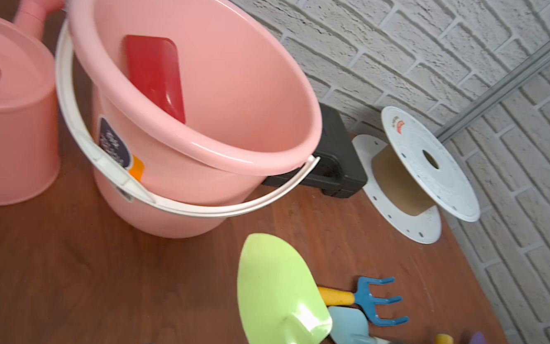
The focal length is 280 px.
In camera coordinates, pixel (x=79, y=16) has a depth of 18 centimetres.
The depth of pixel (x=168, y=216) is 26 centimetres.
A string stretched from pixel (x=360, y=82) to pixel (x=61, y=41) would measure 60 centimetres.
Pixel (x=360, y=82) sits 68 centimetres from the camera.
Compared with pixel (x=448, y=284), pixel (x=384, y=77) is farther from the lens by 10 centimetres.
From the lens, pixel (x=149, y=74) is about 28 centimetres away.
